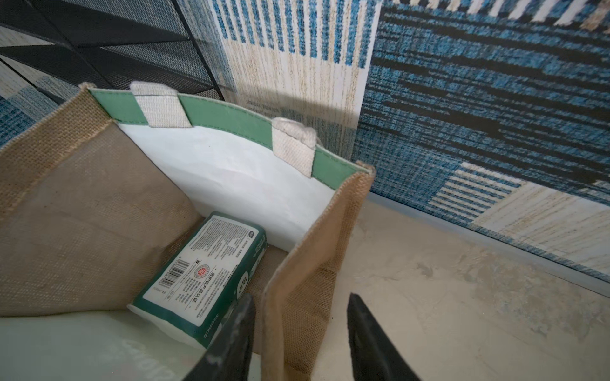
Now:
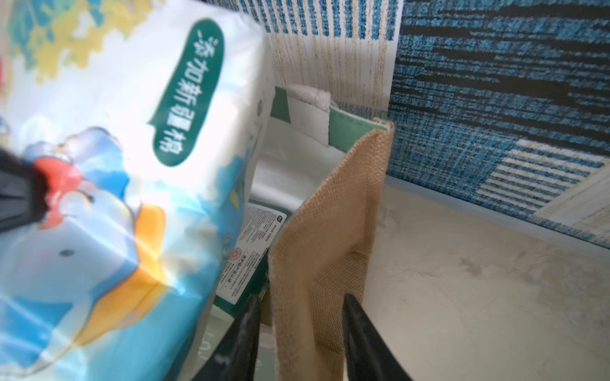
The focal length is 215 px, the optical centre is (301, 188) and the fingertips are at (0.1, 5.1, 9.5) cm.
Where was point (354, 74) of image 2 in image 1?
[327, 93]
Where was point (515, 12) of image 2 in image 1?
[462, 61]
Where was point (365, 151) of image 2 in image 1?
[348, 189]
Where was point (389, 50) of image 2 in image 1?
[361, 76]
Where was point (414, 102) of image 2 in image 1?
[380, 123]
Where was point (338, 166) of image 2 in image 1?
[327, 208]
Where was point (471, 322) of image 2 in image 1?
[426, 319]
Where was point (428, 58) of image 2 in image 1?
[394, 88]
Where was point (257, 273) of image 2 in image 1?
[225, 292]
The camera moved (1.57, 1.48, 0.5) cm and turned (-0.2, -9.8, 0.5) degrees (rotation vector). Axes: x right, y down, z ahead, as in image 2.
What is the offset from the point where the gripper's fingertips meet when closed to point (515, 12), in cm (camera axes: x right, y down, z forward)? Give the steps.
Match in image 1: (462, 61)
Lens distortion: small
Without the rotation = (462, 61) rotated by (0.2, 9.8, -0.5) degrees = (528, 37)
Shift in y = 37 - 12 = 25 px
Pixels from centre = 37 - 188 = -151 px
Depth = (focal length · move down - pixels from centre · move ahead) / shift = (215 · 1.48 - (-151) · 0.5) / 25 = (318.2 - (-75.5)) / 25 = 393.7 / 25 = 15.7 cm
Right of the camera ≈ 15.7 cm
Down from the camera ≈ -12.0 cm
From the fingertips = (right, down, depth) - fingertips = (15.7, -12.0, 15.7) - (0.1, 5.1, 9.5) = (15.6, -17.1, 6.2) cm
Is that point where the fingertips would close? no
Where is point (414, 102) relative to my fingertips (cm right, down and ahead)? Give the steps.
Match in image 1: (380, 123)
Lens distortion: small
Without the rotation = (380, 123) rotated by (0.2, 9.8, -0.5) degrees = (424, 116)
Shift in y = 116 - 102 = 14 px
Pixels from centre = 116 - 188 = -72 px
Depth = (focal length · move down - pixels from centre · move ahead) / shift = (215 · 1.48 - (-72) · 0.5) / 14 = (318.2 - (-36)) / 14 = 354.2 / 14 = 25.3 cm
Right of the camera ≈ 13.4 cm
Down from the camera ≈ -9.5 cm
From the fingertips = (right, down, depth) - fingertips = (13.4, -9.5, 25.3) - (0.1, 5.1, 9.5) = (13.3, -14.6, 15.8) cm
Is that point where the fingertips would close? no
